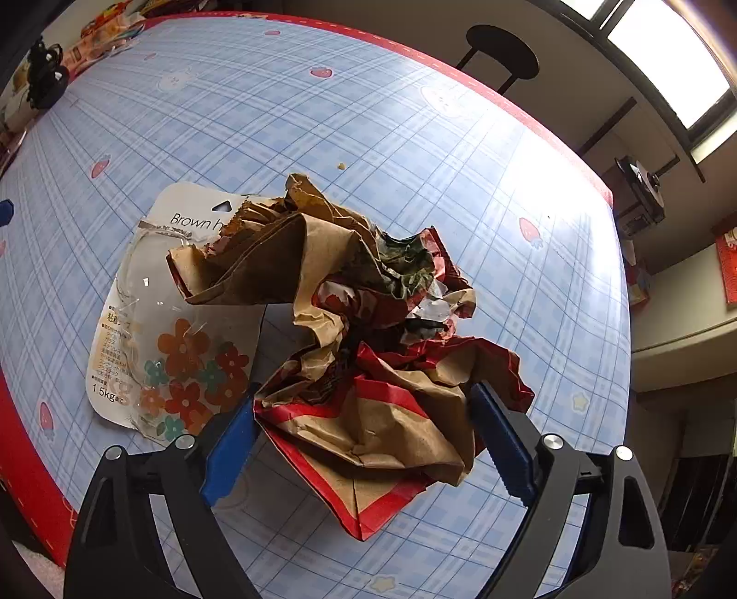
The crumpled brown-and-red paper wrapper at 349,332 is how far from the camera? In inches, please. About 4.5in.
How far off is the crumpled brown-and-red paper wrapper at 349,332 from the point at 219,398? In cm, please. Approximately 8.4cm.
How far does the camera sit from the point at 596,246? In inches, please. 8.9in or so.
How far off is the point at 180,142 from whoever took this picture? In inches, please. 6.9in.
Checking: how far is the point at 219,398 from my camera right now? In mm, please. The camera is 132mm from the point at 219,398.
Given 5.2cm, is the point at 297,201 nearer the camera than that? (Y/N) N
